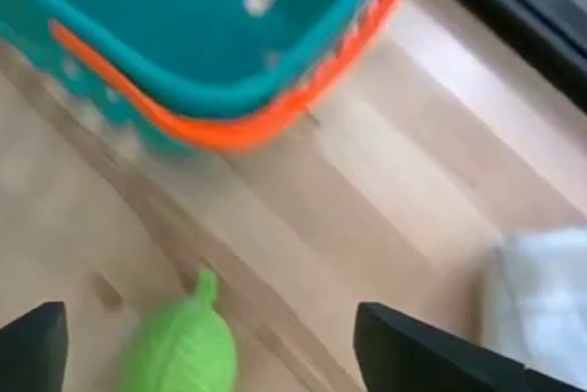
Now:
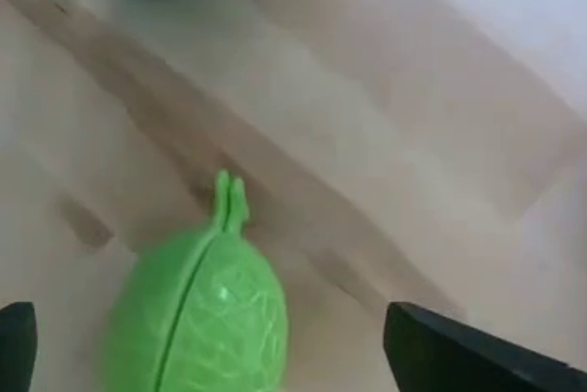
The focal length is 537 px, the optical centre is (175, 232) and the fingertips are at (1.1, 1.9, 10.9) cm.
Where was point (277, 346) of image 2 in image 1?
[230, 376]
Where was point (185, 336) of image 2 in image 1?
[177, 360]
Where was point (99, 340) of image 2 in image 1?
[111, 372]
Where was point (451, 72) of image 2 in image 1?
[350, 224]
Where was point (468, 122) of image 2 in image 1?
[358, 255]
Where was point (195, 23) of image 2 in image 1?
[196, 179]
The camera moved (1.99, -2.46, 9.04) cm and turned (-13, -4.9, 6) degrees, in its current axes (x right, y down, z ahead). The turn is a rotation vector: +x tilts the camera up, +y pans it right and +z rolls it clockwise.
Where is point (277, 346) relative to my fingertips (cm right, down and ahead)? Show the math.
Match in image 1: (230, 376)
Lens distortion: small
With the camera's turn undone = (230, 376) rotated by (13, 4.9, -6) degrees = (283, 243)
Shift in y = 243 - 346 = -103 px
Pixels from centre = 243 - 232 = 11 px
Depth = (focal length × move down - pixels from centre × move ahead) / shift = (537 × (-2.46) - 11 × 9.04) / (-103) = (-1321.02 - 99.44) / (-103) = -1420.46 / (-103) = 13.8 cm
Right of the camera = (x - centre x) × depth / focal length = (277 - 175) × 13.8 / 537 = 2.6 cm
Down from the camera = (y - centre y) × depth / focal length = (346 - 232) × 13.8 / 537 = 2.9 cm
From the fingertips = (right, down, depth) - fingertips = (2.6, 2.9, 13.8) - (1.1, 1.9, 10.9) = (1.5, 1.0, 2.9) cm
Would the fingertips close on that exact spot? no
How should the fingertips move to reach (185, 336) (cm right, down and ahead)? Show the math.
Match in image 1: (177, 360)
Lens distortion: small
With the camera's turn undone = (177, 360) rotated by (13, 4.9, -6) degrees = (229, 233)
Shift in y = 233 - 336 = -103 px
Pixels from centre = 233 - 232 = 1 px
Depth = (focal length × move down - pixels from centre × move ahead) / shift = (537 × (-2.46) - 1 × 9.04) / (-103) = (-1321.02 - 9.04) / (-103) = -1330.06 / (-103) = 12.9 cm
Right of the camera = (x - centre x) × depth / focal length = (185 - 175) × 12.9 / 537 = 0.2 cm
Down from the camera = (y - centre y) × depth / focal length = (336 - 232) × 12.9 / 537 = 2.5 cm
From the fingertips = (right, down, depth) - fingertips = (0.2, 2.5, 12.9) - (1.1, 1.9, 10.9) = (-0.9, 0.6, 2.0) cm
Would the fingertips close on that exact spot? no
